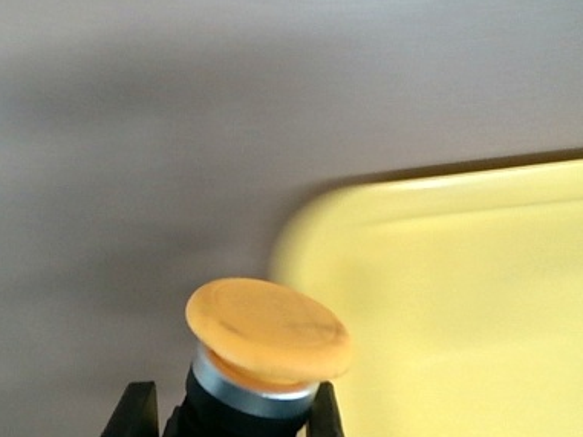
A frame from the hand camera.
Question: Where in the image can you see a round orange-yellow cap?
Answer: (265,339)

